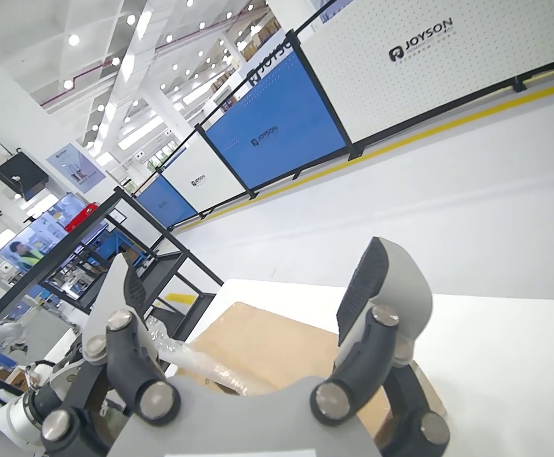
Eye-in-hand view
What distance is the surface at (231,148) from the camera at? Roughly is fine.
280 centimeters

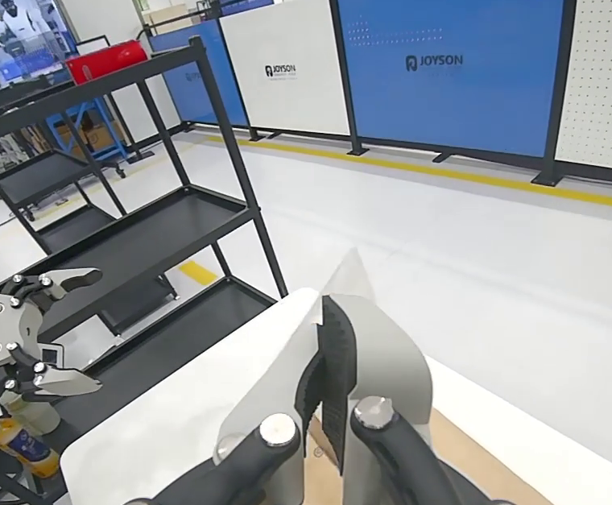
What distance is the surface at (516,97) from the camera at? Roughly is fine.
212 centimeters

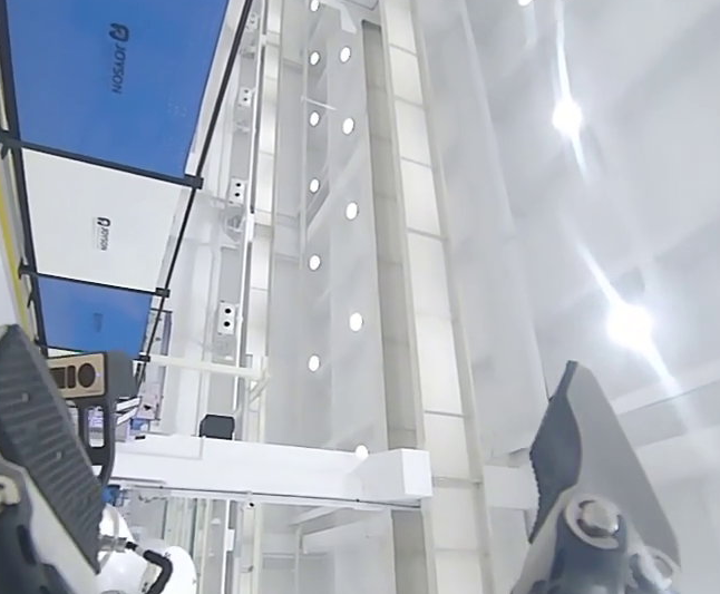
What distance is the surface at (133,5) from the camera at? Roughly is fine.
231 centimeters

